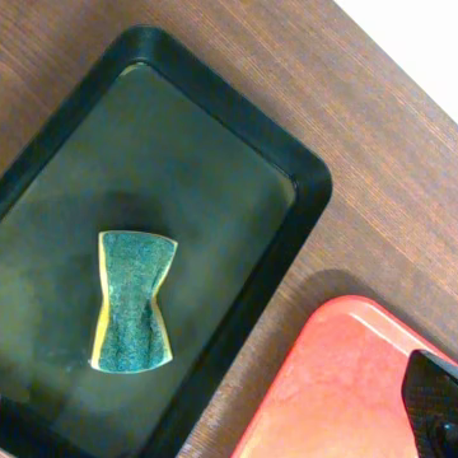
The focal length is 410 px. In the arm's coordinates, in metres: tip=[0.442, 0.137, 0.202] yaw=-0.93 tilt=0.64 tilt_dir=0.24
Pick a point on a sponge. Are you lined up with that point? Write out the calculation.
Sponge: at (130, 349)
Going straight down, the gripper lands at: (123, 314)
Error right in the image ≈ 0.005 m
Error up in the image ≈ -0.022 m
Image right, in the arm's axes = (cos(yaw), sin(yaw)) = (cos(-0.93), sin(-0.93)) = (0.598, -0.802)
Image up, in the arm's axes = (-sin(yaw), cos(yaw)) = (0.802, 0.598)
Move = error right × image right + error up × image up = 0.005 × (0.598, -0.802) + (-0.022) × (0.802, 0.598) = (-0.015, -0.017) m
New position = tip + move = (0.442, 0.137) + (-0.015, -0.017) = (0.427, 0.120) m
Distance to move = √((-0.015)² + (-0.017)²) = 0.023 m
Lined up (within 0.02 m)? 0.023 ≥ 0.02, so no
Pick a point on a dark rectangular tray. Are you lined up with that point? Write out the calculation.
Dark rectangular tray: at (158, 158)
Going straight down, the gripper lands at: (123, 314)
Error right in the image ≈ 0.025 m
Error up in the image ≈ 0.115 m
Image right, in the arm's axes = (cos(yaw), sin(yaw)) = (cos(-0.93), sin(-0.93)) = (0.598, -0.802)
Image up, in the arm's axes = (-sin(yaw), cos(yaw)) = (0.802, 0.598)
Move = error right × image right + error up × image up = 0.025 × (0.598, -0.802) + 0.115 × (0.802, 0.598) = (0.107, 0.049) m
New position = tip + move = (0.442, 0.137) + (0.107, 0.049) = (0.549, 0.186) m
Distance to move = √(0.107² + 0.049²) = 0.118 m
Lined up (within 0.02 m)? 0.118 ≥ 0.02, so no
